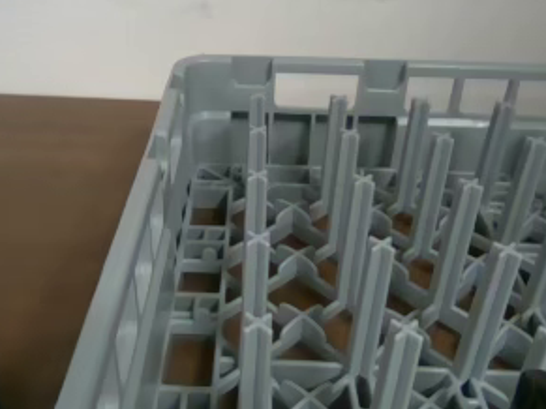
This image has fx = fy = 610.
The camera is separated from the spot at x=244, y=312 by 0.28 meters.
In this image, the depth of the spot at x=518, y=331 is roughly 0.33 meters.
The camera sees the spot at x=42, y=374 at a depth of 0.31 meters.
Of the two, the spot at x=143, y=364 and the spot at x=70, y=393, the farther is the spot at x=143, y=364.
The spot at x=518, y=331 and the spot at x=42, y=374 are 0.25 meters apart.
The z-distance from the camera to the spot at x=543, y=130 is 0.45 meters.
The image puts the spot at x=396, y=109 at a depth of 0.46 meters.
